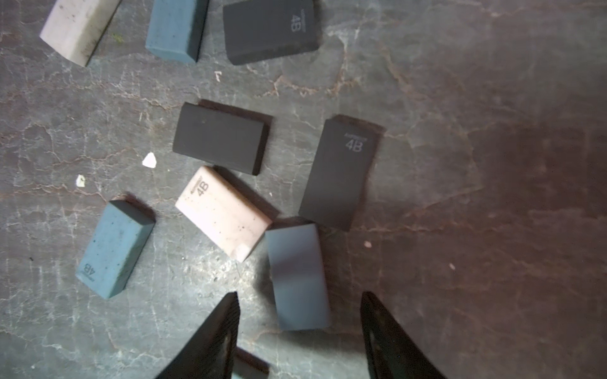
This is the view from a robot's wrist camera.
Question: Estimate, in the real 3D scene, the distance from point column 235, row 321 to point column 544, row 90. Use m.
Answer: I get 0.16 metres.

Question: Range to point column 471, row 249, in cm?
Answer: 10 centimetres, roughly.

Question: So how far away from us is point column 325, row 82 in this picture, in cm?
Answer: I'd estimate 11 centimetres.

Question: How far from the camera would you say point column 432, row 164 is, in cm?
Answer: It's roughly 10 centimetres from the lens.

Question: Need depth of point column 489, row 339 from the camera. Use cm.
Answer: Close to 10 centimetres.

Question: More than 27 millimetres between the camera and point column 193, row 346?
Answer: yes

